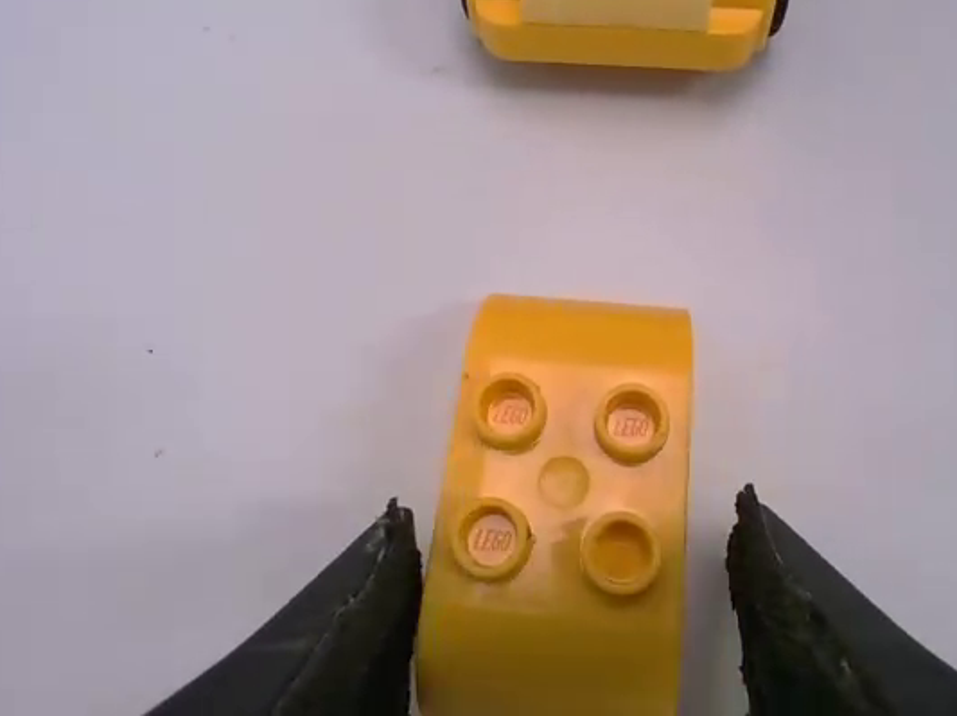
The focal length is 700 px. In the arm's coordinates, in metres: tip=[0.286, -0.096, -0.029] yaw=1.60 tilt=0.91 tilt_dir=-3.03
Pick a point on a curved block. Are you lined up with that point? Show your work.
Curved block: pixel (562, 483)
Where the gripper would land if lowered vertically: (566, 546)
Error right in the picture ≈ 0.000 m
Error up in the picture ≈ 0.007 m
Picture right, in the arm's axes = (cos(yaw), sin(yaw)) = (cos(1.60), sin(1.60)) = (-0.029, 1.000)
Picture up, in the arm's axes = (-sin(yaw), cos(yaw)) = (-1.000, -0.029)
Move = error right * picture right + error up * picture up = 0.000 * (-0.029, 1.000) + 0.007 * (-1.000, -0.029) = (-0.007, 0.000) m
Target = tip + move = (0.286, -0.096) + (-0.007, 0.000) = (0.279, -0.096) m
Length of the move = sqrt((-0.007)^2 + 0.000^2) = 0.007 m
Lined up (within 0.02 m)? 0.007 < 0.02, so yes
